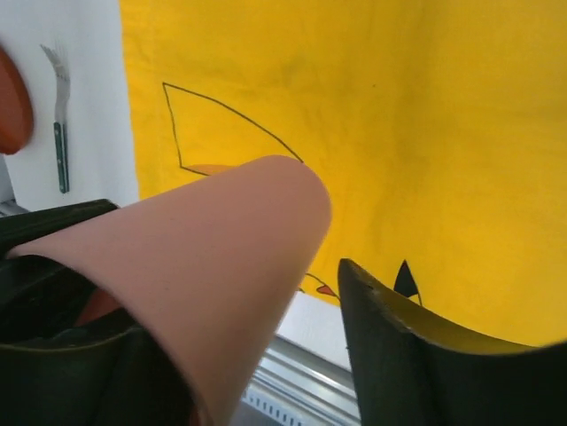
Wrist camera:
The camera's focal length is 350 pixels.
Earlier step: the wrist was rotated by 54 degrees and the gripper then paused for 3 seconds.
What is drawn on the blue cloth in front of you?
The cloth is yellow, not blue, and it has dark outlines with small dark and reddish patches on it.
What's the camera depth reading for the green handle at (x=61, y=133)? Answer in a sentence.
That's 47.2 cm.
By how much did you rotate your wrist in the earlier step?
54 degrees
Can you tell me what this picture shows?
A smooth pink object is close to the camera by your dark gripper, above a yellow cloth with line drawings on a white surface, with a small knife and part of a reddish object at the left.
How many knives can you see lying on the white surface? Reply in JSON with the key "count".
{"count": 1}
